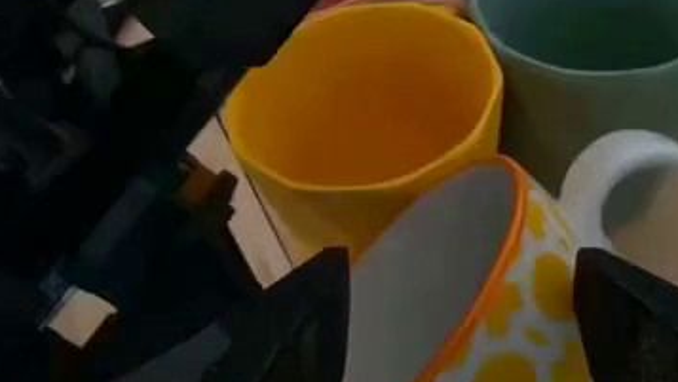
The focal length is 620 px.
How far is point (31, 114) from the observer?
11.9cm

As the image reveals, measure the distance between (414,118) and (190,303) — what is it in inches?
5.33

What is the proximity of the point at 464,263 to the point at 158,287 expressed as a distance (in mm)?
75

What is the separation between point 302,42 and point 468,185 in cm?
10.5

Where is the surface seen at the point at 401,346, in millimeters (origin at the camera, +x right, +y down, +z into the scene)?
(17, 42, 168)

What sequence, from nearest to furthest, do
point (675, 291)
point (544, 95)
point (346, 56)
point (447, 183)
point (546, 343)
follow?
1. point (675, 291)
2. point (546, 343)
3. point (447, 183)
4. point (544, 95)
5. point (346, 56)

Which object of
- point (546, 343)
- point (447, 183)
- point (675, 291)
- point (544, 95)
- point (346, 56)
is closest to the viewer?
point (675, 291)

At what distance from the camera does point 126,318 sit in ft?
0.409

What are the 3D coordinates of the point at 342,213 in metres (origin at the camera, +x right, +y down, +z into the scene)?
(0.002, 0.007, 0.182)

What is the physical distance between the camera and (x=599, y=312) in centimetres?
9.2

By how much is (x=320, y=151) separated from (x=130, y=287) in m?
0.129

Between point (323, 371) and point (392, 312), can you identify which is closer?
point (323, 371)

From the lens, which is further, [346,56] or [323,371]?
[346,56]

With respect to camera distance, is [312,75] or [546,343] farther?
[312,75]

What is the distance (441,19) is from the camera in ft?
0.702

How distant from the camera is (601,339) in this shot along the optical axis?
92 mm

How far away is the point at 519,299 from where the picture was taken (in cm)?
10.4

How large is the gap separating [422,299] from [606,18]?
0.485ft

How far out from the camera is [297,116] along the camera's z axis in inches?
9.28

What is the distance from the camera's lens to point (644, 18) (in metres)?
0.227

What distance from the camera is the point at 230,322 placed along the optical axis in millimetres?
78

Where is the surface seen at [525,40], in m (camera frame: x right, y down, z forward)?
(0.074, -0.060, 0.236)
